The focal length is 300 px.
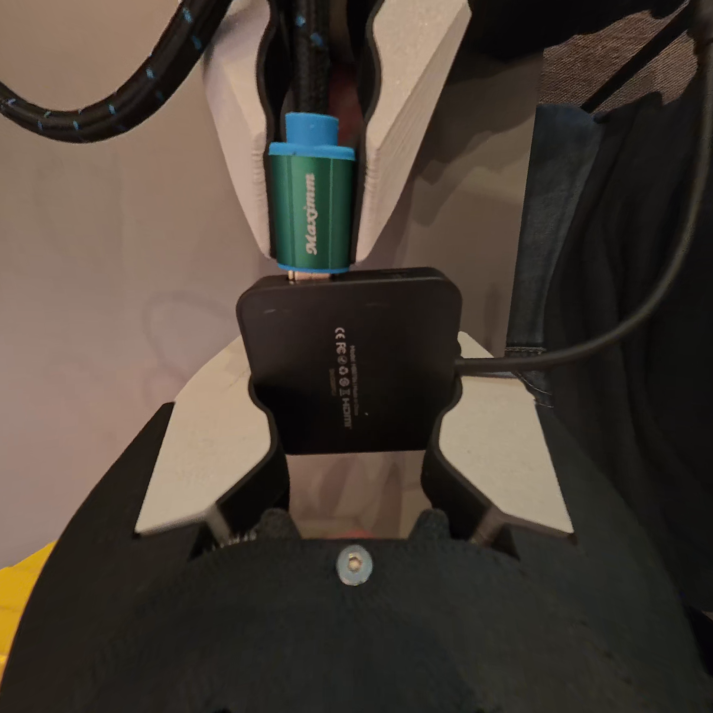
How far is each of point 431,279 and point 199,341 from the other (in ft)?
0.66

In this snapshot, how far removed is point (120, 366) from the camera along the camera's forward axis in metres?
0.23

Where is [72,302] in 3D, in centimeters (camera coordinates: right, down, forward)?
(-20.8, -3.9, 21.9)

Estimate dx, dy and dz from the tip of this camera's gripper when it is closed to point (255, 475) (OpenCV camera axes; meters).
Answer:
(-0.023, 0.037, -0.076)

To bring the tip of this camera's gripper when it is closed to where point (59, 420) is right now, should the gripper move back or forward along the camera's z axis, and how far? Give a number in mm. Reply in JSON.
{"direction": "forward", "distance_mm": 85}

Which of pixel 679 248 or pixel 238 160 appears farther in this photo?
pixel 679 248

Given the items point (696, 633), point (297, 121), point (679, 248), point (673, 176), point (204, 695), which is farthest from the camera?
point (696, 633)

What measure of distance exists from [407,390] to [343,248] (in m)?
0.05

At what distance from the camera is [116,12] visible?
20.0 centimetres

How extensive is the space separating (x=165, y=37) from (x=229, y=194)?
0.16 metres

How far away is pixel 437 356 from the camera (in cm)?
8.7

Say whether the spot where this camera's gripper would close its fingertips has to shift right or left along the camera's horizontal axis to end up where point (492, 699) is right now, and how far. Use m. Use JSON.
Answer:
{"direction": "right", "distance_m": 0.016}

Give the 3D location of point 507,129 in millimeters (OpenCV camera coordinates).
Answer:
(108, -161, 213)

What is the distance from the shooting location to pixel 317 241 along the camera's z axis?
0.243 feet

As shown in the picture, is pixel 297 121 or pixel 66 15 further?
pixel 66 15

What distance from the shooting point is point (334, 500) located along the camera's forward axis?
0.782 feet

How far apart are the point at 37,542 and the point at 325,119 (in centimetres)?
36.0

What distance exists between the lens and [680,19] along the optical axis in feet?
1.58

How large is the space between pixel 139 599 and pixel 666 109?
1.184 ft

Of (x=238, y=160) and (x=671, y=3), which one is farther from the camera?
(x=671, y=3)

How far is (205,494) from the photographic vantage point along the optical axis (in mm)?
63

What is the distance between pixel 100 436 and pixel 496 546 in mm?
282

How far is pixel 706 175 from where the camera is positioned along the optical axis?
0.536ft

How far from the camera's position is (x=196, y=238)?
8.52 inches

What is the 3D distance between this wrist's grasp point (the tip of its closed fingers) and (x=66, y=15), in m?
0.30

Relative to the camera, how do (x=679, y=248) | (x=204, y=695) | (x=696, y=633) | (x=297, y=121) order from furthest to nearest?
1. (x=696, y=633)
2. (x=679, y=248)
3. (x=297, y=121)
4. (x=204, y=695)

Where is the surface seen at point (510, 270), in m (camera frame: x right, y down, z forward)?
(0.115, -0.064, 0.222)
